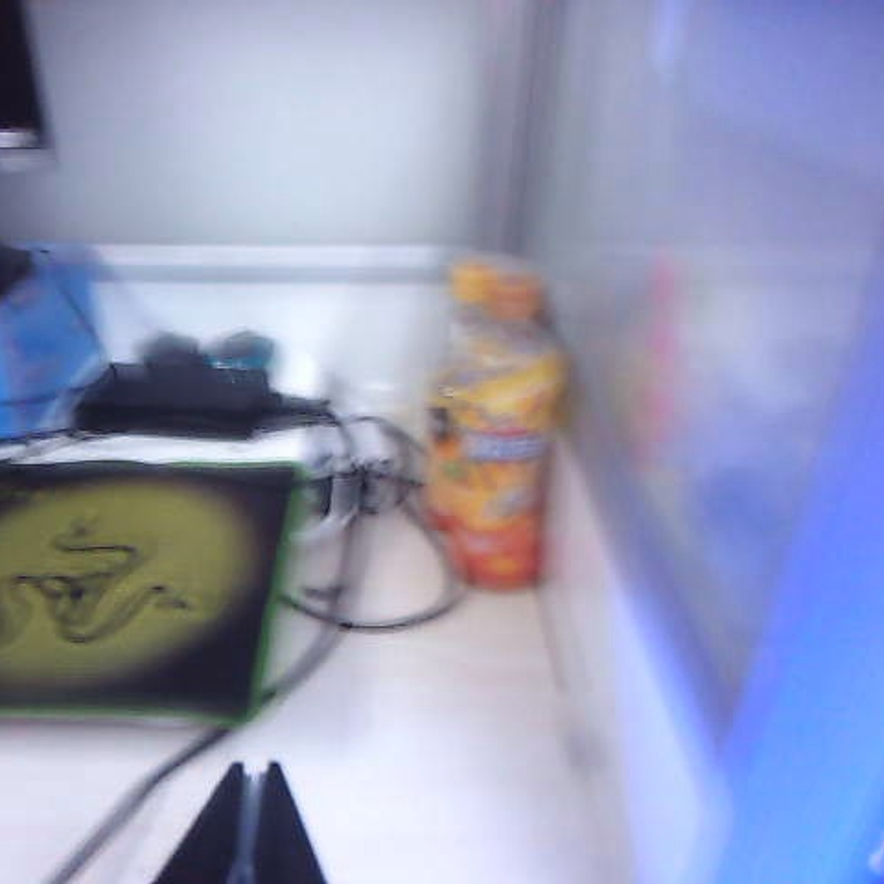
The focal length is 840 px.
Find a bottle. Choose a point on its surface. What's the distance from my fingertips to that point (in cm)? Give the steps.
Where the fingertips would meet: pixel (252, 765), depth ≈ 9.6 cm
Bottle: pixel (498, 382), depth ≈ 55.6 cm
Forward = object depth - fingertip depth = 55.6 - 9.6 = 46.0 cm
Right of the fingertips ≈ 12.0 cm
Down from the fingertips ≈ -7.5 cm
Total distance = √(forward² + right² + down²) = √(46.0² + 12.0² + (-7.5)²) = 48.1 cm
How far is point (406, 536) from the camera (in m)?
0.668
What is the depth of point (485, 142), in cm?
77.8
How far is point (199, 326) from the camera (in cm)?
84.6
